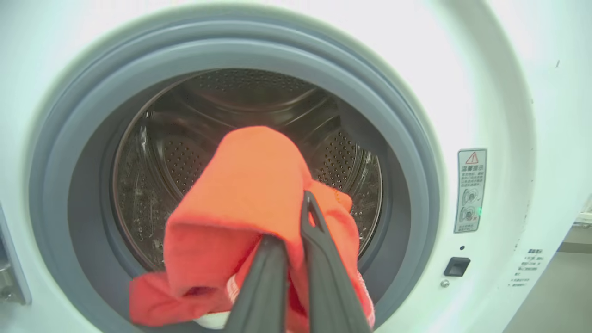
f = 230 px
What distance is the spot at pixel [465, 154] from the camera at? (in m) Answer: Around 0.183 metres
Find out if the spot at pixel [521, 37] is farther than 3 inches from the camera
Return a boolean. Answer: True
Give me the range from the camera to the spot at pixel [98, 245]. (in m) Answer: Around 0.214 metres
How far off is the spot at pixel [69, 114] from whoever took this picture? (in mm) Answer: Around 135 millimetres
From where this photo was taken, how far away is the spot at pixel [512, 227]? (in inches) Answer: Around 7.9 inches
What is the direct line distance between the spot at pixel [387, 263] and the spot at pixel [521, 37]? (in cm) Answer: Around 21.1 centimetres
